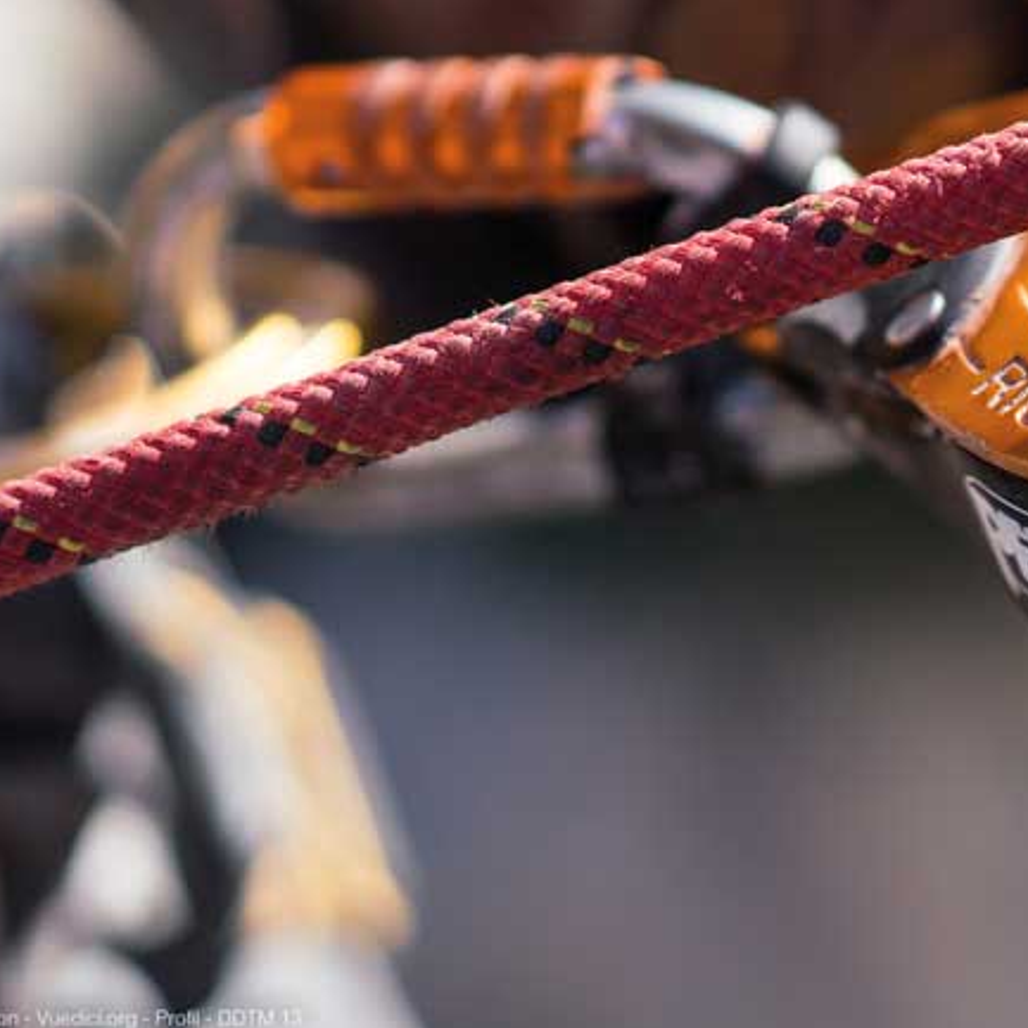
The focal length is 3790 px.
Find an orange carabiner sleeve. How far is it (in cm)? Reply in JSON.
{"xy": [442, 134], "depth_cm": 47.7}
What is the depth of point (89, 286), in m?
0.602
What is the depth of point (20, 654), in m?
0.570
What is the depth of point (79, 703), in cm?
57.8
